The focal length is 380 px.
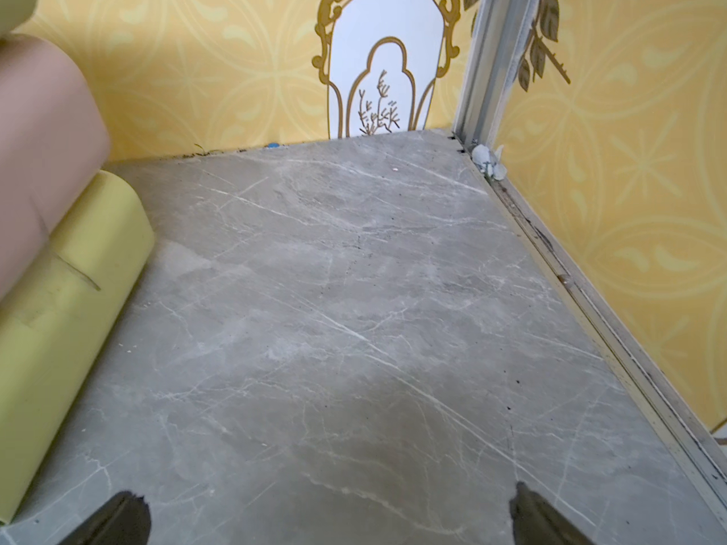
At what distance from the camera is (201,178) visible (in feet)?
1.248

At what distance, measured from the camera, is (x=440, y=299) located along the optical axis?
0.299 m

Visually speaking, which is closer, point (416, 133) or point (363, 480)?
point (363, 480)

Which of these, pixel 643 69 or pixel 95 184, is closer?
pixel 95 184

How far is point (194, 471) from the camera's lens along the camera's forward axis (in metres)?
0.199

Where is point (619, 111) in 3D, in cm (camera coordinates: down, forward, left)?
(-12.4, 35.3, -20.8)

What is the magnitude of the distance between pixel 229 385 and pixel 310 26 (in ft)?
1.118

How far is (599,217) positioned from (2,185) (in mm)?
432

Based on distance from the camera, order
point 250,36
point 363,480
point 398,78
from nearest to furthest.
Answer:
1. point 363,480
2. point 250,36
3. point 398,78

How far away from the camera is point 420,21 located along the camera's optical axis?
1.400ft

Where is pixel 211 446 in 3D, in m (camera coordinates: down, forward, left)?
(0.094, 0.208, 0.088)

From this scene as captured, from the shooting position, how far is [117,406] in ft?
0.715

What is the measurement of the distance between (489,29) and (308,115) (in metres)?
0.207

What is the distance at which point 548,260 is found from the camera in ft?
1.128

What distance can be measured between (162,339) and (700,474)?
0.331 meters

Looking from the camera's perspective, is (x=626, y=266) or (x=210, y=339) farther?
(x=626, y=266)

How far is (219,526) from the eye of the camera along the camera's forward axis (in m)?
0.183

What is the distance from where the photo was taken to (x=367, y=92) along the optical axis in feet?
1.498

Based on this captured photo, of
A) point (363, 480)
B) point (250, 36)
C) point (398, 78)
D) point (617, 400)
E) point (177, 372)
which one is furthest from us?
point (398, 78)

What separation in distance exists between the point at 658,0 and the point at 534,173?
0.492 feet

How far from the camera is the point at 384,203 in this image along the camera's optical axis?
0.372 meters

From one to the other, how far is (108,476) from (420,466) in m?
0.174

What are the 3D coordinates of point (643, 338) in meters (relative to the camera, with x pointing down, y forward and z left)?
(0.052, 0.339, -0.224)
